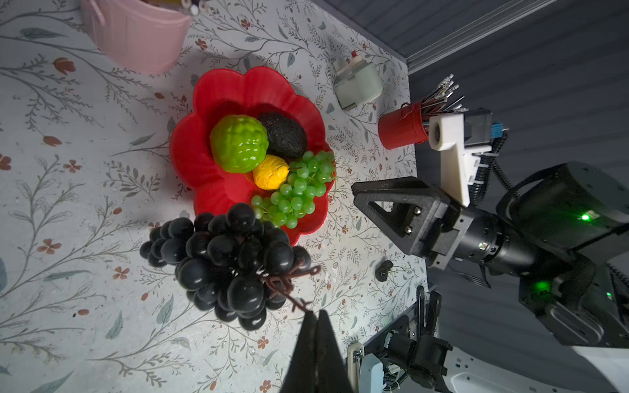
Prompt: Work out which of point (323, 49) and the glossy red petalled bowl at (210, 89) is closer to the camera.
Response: The glossy red petalled bowl at (210, 89).

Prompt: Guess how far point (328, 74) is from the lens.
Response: 48.1 cm.

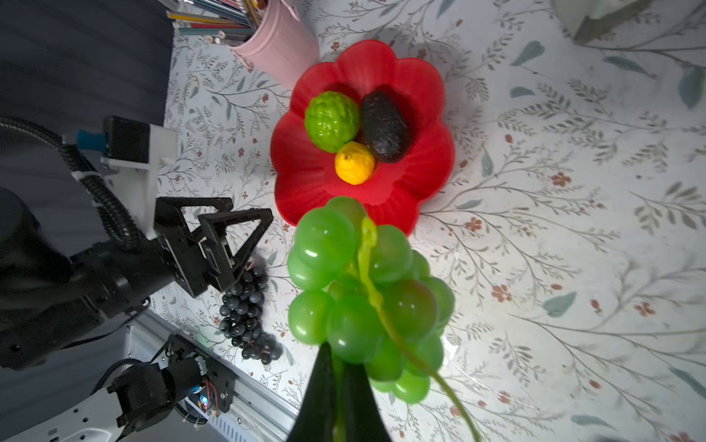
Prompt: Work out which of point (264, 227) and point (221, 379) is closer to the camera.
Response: Point (264, 227).

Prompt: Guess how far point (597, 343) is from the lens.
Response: 23.7 cm.

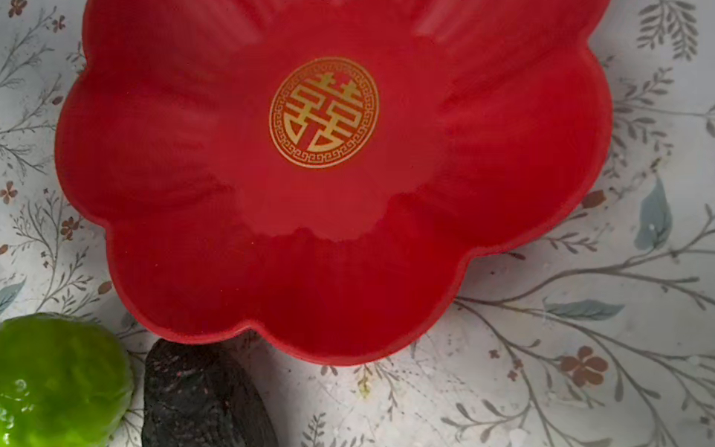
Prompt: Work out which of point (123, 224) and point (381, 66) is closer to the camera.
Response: Point (123, 224).

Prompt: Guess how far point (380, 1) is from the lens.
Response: 28.4 cm.

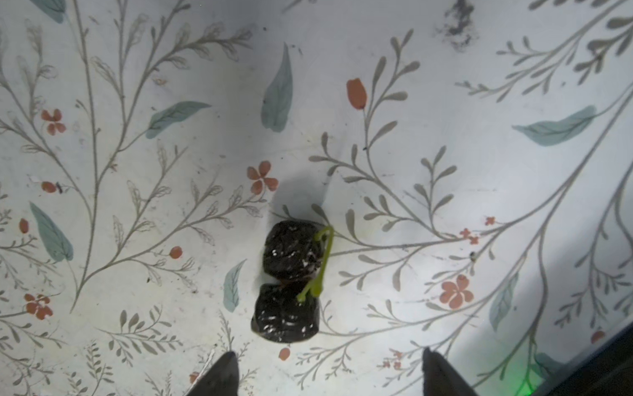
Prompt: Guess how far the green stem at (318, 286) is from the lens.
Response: 13.2 cm.

